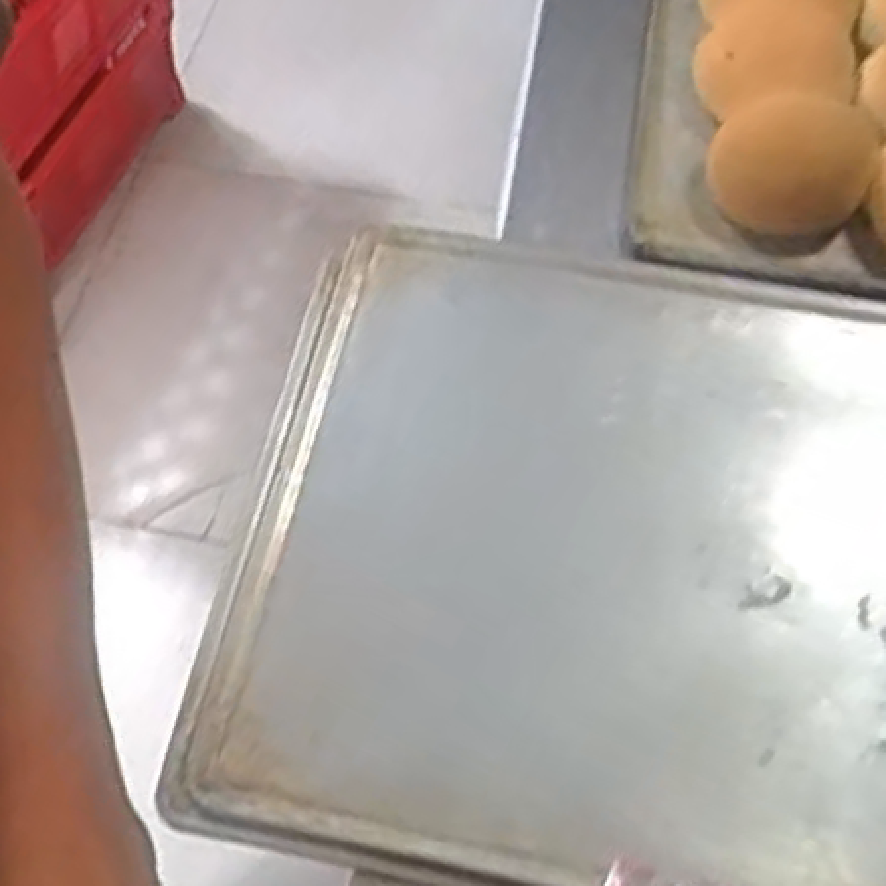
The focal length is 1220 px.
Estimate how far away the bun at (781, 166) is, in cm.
67.4
